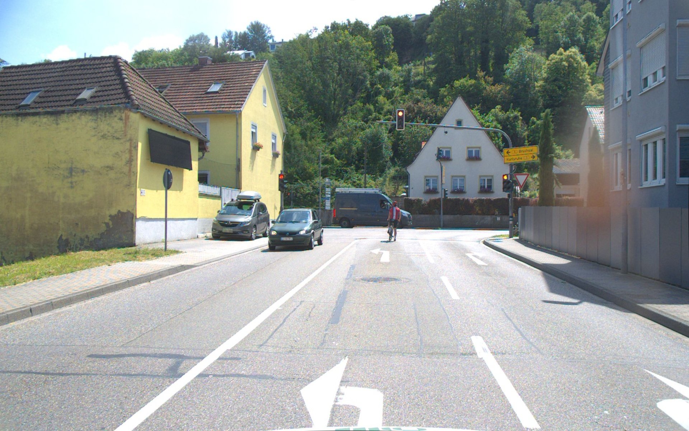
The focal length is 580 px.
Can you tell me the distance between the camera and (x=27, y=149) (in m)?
21.6

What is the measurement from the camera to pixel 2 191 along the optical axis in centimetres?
2191

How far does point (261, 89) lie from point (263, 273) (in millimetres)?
22455

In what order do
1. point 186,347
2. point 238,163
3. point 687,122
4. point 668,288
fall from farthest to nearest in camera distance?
point 238,163
point 687,122
point 668,288
point 186,347

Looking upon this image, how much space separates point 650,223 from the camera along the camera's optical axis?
12.3 m

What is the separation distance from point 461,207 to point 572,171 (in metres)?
24.4

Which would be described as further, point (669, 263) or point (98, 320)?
point (669, 263)

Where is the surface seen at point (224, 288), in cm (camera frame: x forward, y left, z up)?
(1095, 237, -138)

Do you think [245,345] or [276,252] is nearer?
[245,345]

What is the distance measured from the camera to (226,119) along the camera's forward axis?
31034mm

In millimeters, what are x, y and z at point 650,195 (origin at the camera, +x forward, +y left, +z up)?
(16584, -8596, 459)

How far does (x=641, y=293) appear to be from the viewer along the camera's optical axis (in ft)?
34.3

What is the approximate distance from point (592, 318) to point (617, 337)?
1.23 metres

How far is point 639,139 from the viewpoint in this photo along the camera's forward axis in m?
17.1

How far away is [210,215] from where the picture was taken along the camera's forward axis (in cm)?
2660

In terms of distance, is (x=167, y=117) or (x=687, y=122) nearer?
(x=687, y=122)

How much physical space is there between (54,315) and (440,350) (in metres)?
5.55

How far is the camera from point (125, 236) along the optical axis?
2008 cm

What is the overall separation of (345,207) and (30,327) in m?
36.6

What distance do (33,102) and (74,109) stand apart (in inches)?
97.6

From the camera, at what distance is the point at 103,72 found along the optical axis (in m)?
22.9

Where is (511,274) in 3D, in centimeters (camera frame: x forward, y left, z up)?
(1384, -386, -143)

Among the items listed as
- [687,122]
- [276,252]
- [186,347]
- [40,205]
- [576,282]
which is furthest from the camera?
[40,205]
